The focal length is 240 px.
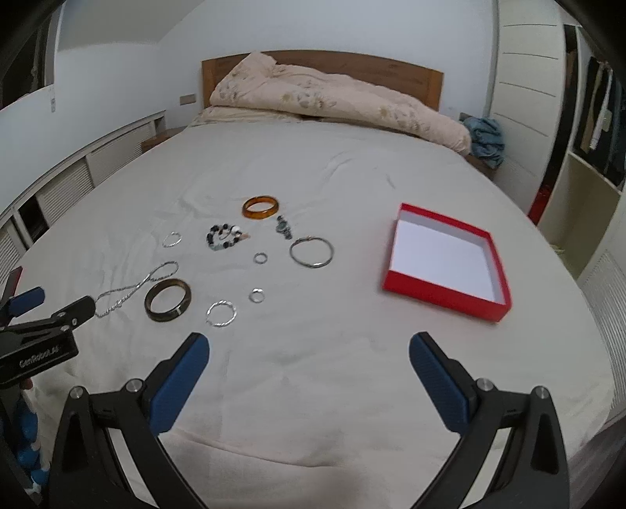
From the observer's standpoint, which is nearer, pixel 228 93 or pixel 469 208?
pixel 469 208

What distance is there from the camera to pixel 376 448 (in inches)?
6.82

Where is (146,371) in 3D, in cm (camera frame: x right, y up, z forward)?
(-19.0, -12.5, 21.1)

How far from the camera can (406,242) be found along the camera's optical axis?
0.403m

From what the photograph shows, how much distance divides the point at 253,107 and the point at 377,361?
1462 millimetres

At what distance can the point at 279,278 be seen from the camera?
0.332m

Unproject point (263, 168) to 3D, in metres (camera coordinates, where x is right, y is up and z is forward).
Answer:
(-0.134, 0.271, 0.634)

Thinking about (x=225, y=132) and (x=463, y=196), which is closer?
(x=463, y=196)

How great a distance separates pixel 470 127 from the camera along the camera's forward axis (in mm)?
1234

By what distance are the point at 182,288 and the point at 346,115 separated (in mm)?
1253

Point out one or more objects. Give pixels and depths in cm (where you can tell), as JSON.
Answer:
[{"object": "dark brown bangle", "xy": [168, 300]}, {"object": "wardrobe", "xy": [579, 129]}, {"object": "thin silver bangle", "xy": [312, 251]}, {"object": "open red box", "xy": [446, 260], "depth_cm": 37.2}, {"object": "amber bangle", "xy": [260, 206]}]

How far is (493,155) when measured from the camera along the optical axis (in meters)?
1.207

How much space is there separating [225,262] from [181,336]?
0.446 feet

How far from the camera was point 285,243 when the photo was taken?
0.390m

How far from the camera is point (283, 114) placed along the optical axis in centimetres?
119.8

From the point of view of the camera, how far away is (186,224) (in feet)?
1.386

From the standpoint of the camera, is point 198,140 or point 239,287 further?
point 198,140

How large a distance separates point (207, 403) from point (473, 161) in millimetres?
1875
